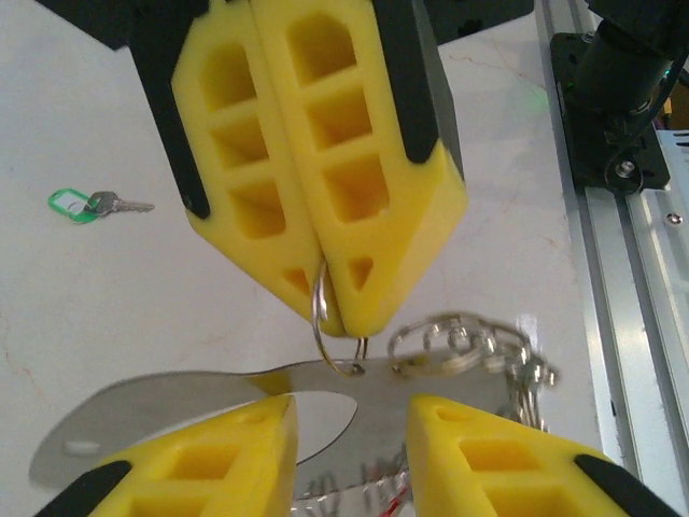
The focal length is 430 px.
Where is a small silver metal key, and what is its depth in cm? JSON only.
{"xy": [103, 204], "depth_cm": 33.3}
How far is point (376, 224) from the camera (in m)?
0.07
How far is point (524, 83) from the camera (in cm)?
39.9
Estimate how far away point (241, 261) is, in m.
0.08
